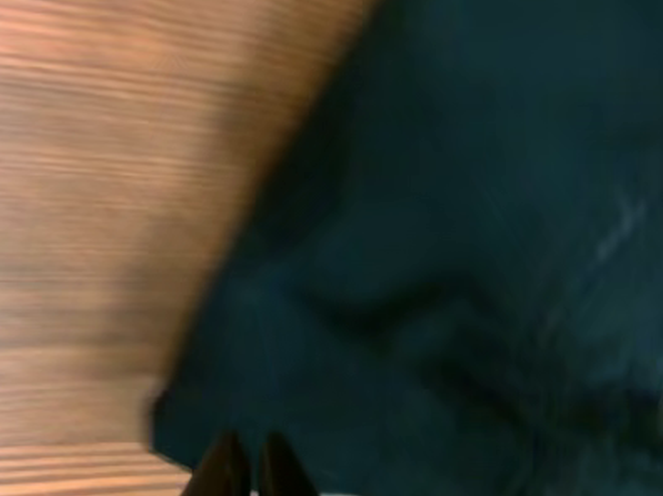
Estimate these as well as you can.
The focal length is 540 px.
remaining fingertip advance to the dark cloth at 505,246 in m? Number only.
Answer: 0.139
How far across, left or right, is the dark cloth at 505,246 from the jaws in m?
Answer: right: 0.105
